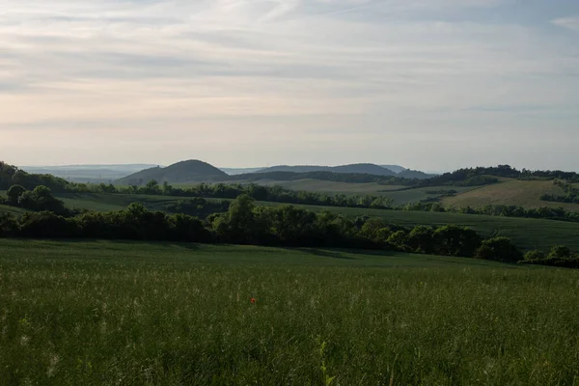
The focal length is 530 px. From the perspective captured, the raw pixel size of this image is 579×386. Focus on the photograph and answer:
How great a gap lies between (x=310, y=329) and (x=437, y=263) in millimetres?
45558

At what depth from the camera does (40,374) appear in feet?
17.5

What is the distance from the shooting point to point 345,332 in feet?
23.5

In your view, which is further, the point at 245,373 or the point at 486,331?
the point at 486,331

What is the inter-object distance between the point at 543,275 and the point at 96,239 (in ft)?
146

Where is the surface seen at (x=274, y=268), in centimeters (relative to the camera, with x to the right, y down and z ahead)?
(-77, 390, 2750)

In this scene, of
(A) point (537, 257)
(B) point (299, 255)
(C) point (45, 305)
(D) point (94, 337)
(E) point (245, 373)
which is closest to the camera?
(E) point (245, 373)

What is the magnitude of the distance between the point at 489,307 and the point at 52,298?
308 inches

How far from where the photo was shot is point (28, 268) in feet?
67.3

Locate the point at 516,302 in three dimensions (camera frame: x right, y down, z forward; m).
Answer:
(4.25, 2.05, 9.98)

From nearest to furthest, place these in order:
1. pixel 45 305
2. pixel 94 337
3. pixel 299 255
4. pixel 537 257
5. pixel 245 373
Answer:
pixel 245 373 < pixel 94 337 < pixel 45 305 < pixel 299 255 < pixel 537 257

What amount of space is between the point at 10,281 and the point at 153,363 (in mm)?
9048

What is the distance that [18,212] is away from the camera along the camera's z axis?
236ft

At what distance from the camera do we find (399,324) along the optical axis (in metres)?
7.69

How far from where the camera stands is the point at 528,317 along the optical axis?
8.55 m

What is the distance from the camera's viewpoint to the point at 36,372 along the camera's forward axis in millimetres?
5438

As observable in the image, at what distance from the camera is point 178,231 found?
62156 mm

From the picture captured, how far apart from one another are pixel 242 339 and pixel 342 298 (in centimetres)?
424

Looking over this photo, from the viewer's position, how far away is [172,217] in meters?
62.8

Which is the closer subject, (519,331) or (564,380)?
(564,380)

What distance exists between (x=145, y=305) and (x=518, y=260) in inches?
2647

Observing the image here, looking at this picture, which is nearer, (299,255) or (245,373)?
(245,373)

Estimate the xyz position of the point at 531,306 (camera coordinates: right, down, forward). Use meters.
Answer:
(4.43, 2.08, 9.78)
